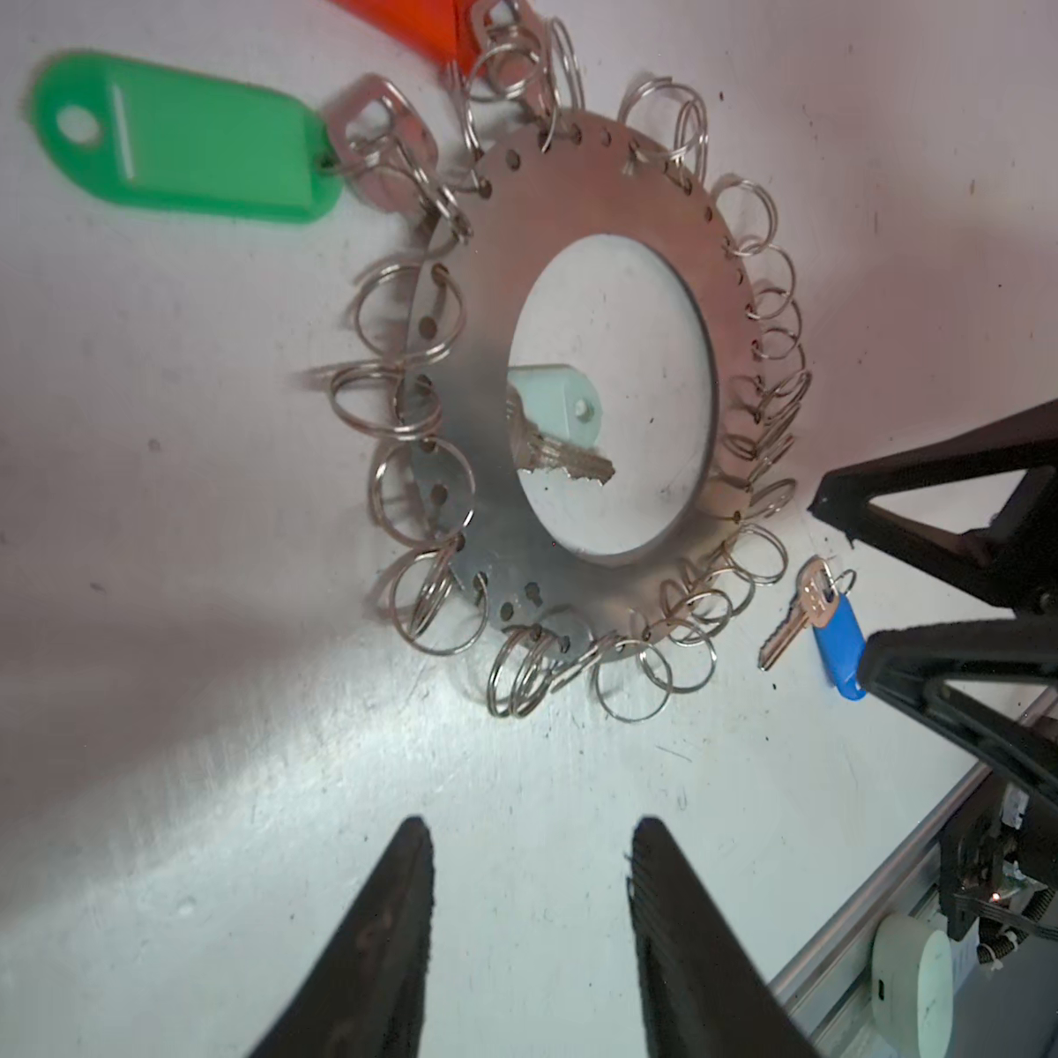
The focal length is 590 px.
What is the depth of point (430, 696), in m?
0.144
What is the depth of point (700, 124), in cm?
18.4
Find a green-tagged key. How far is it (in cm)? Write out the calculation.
Pixel: (160, 137)
Endpoints: (172, 209), (200, 75)
Size in the image = √((200 − 172)² + (209 − 75)²) = 137 px
Real size ≈ 2.3 cm
Depth = focal length × real size ÷ size in the image = 590 × 2.3 ÷ 137 = 9.9 cm
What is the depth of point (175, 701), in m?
0.112
